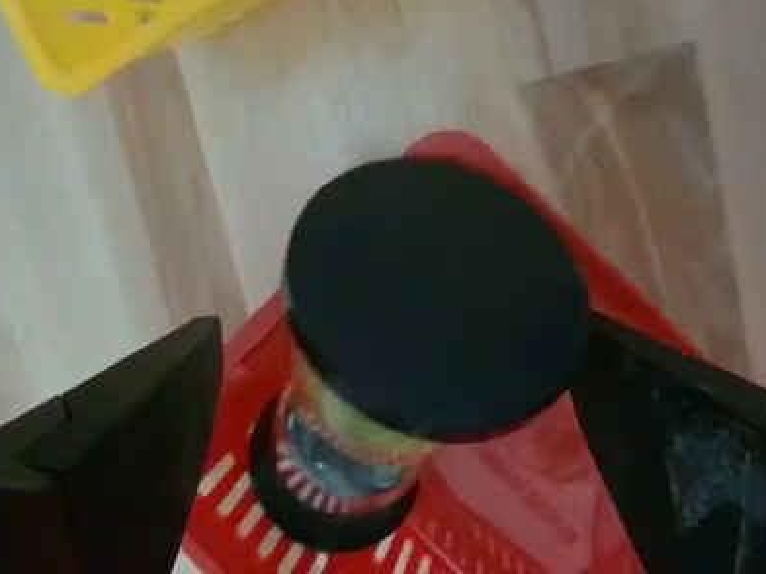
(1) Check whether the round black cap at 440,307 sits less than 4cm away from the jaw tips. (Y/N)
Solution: Y.
